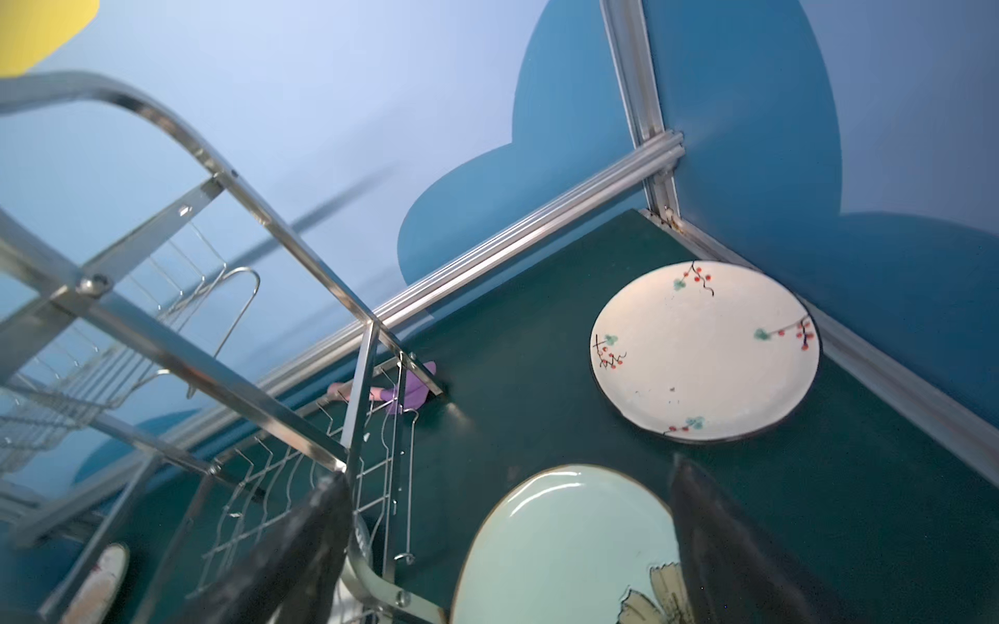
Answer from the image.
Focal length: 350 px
1. Give the distance from the end effector fingertips to the cream floral plate at (702, 339).
0.331 meters
